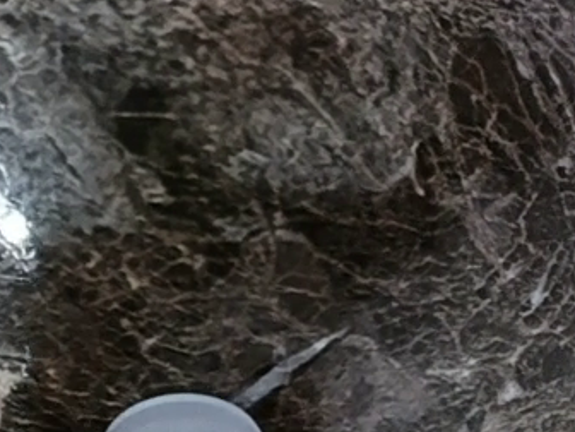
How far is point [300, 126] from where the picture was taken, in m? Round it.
0.09 meters
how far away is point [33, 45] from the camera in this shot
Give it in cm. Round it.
8 centimeters
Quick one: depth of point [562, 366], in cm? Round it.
11 centimeters
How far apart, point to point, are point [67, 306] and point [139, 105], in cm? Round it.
3 centimeters
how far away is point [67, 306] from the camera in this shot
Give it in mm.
88 millimeters
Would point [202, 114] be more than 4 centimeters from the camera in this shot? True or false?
true
